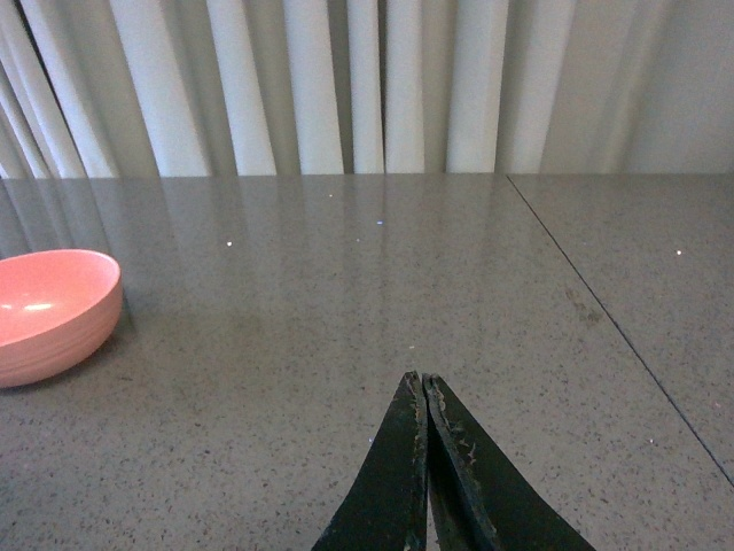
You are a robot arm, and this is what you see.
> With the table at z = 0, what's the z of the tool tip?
14.5 centimetres
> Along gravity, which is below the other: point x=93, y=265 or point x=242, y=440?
point x=242, y=440
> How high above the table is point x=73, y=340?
3.9 centimetres
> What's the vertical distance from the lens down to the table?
21.5 centimetres
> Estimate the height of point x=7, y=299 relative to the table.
2.0 centimetres
